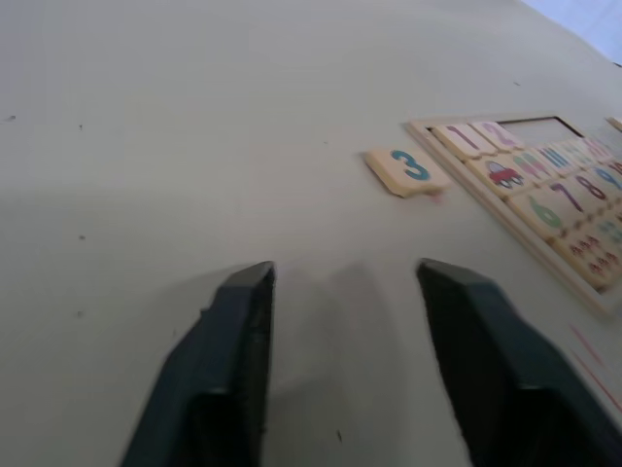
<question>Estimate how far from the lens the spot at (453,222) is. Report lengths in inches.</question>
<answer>~6.4 inches</answer>
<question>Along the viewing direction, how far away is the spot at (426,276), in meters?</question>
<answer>~0.095 meters</answer>
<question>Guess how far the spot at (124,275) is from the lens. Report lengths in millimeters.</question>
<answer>~96 millimeters</answer>
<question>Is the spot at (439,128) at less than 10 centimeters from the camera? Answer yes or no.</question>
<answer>no</answer>
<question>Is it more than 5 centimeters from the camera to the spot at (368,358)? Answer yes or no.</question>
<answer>yes</answer>
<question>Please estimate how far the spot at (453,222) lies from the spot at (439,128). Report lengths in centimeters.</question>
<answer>~7.1 centimeters</answer>
